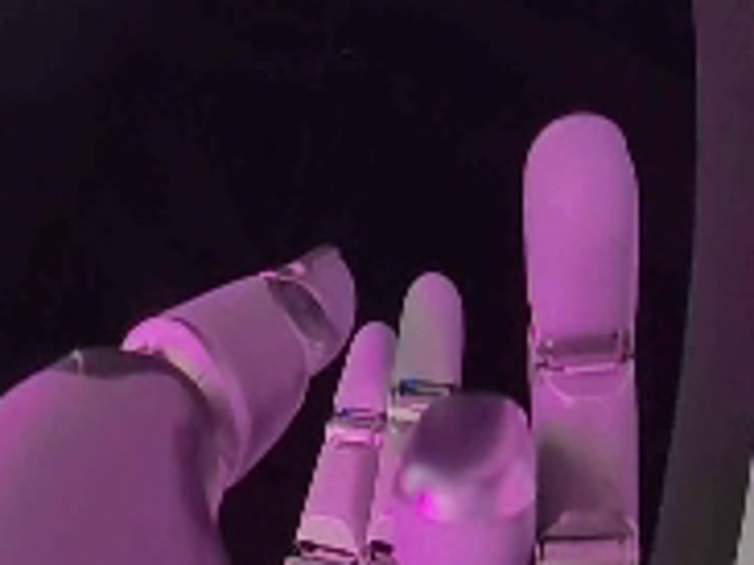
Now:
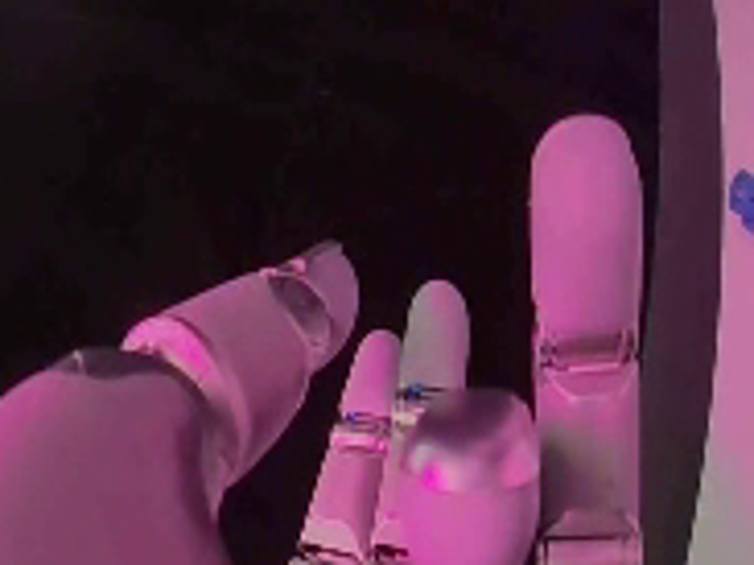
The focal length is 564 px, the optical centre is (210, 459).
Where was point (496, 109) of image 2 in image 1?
[522, 61]
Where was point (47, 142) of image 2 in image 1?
[66, 121]
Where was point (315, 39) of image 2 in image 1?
[334, 0]
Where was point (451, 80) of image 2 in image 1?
[475, 34]
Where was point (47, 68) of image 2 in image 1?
[63, 47]
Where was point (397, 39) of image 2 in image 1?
out of view
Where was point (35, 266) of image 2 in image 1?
[58, 246]
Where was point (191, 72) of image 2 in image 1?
[209, 41]
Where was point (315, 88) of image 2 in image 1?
[336, 49]
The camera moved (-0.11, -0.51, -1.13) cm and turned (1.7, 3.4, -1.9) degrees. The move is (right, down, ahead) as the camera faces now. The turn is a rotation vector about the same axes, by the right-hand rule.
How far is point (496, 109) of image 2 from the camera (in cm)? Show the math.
Match in image 1: (522, 61)
Lens distortion: too large to triangulate
Estimated depth ≈ 52.2 cm
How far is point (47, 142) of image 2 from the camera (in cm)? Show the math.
Match in image 1: (66, 121)
Lens distortion: too large to triangulate
Estimated depth ≈ 66.9 cm
